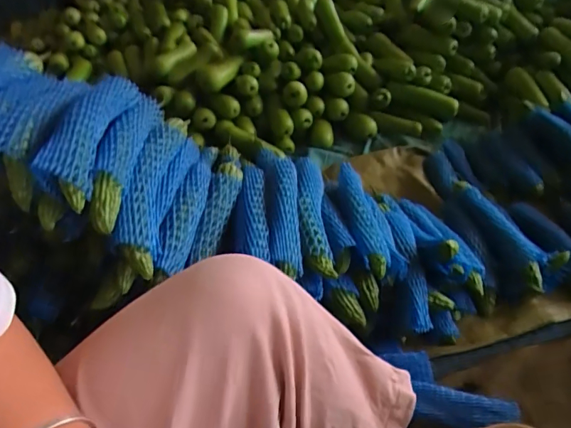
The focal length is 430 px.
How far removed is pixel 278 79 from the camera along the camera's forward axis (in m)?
1.295

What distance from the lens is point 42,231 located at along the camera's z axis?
54.2 cm

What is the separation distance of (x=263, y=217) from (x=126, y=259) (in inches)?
8.30

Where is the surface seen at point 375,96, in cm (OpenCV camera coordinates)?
(27.6, -36.0, 130.8)

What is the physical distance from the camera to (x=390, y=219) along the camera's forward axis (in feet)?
2.635

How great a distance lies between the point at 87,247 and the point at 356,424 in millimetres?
384

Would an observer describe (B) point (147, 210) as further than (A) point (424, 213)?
No

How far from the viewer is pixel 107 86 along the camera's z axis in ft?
1.941

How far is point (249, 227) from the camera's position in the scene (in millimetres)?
635

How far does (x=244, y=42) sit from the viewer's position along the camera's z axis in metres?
1.327

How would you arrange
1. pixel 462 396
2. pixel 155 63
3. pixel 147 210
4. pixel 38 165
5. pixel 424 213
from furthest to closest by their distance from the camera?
1. pixel 155 63
2. pixel 424 213
3. pixel 462 396
4. pixel 147 210
5. pixel 38 165

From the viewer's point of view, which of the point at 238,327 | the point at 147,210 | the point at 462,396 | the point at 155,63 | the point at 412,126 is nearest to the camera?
the point at 238,327

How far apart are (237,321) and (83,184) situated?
0.906 feet

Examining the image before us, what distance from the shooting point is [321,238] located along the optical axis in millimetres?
667

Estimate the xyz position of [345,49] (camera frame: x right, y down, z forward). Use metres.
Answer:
(0.190, -0.519, 1.347)

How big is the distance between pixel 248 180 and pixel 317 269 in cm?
19.3

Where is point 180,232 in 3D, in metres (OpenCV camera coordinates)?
(-0.145, 0.025, 0.588)

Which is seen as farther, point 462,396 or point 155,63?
point 155,63

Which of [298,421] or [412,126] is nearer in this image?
[298,421]

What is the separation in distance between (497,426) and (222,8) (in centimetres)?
144.3

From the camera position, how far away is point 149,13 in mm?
1616

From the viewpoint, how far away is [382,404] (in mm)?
438

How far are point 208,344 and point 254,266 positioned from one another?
7.4 centimetres
